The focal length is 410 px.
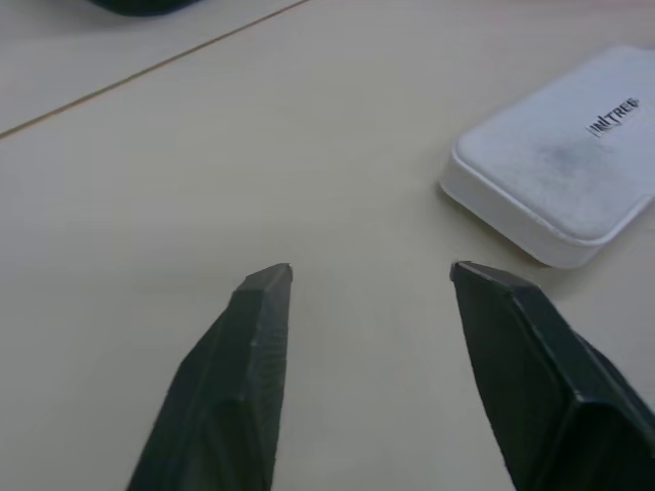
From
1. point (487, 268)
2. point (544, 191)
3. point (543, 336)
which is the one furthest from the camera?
point (544, 191)

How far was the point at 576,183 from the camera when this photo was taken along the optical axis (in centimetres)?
16.7

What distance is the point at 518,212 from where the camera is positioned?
0.539ft

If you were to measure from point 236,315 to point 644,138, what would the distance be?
0.688 ft

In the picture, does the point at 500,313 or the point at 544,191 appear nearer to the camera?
the point at 500,313

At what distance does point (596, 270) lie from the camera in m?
0.181

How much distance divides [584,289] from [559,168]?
5.4 centimetres

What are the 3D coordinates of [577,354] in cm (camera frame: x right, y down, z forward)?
(3.8, 1.7, 6.1)

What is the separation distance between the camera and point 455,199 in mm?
187

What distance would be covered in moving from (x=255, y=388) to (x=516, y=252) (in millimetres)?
153

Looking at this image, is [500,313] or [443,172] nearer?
[500,313]

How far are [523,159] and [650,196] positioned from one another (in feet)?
0.173

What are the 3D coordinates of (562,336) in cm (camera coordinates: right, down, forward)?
(3.7, 1.4, 6.4)

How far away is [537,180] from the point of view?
0.549 feet

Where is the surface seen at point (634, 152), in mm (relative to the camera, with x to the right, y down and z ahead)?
(138, -43, 180)

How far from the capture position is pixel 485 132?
0.183 meters

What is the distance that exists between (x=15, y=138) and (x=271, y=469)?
0.722 feet

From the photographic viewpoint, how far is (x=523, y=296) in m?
0.071

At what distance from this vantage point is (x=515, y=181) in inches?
6.56

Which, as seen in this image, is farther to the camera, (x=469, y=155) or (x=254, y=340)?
(x=469, y=155)

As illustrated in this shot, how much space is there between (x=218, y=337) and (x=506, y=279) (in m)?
0.056

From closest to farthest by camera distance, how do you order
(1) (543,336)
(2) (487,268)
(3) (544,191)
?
(1) (543,336) → (2) (487,268) → (3) (544,191)

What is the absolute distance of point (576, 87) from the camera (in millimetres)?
205
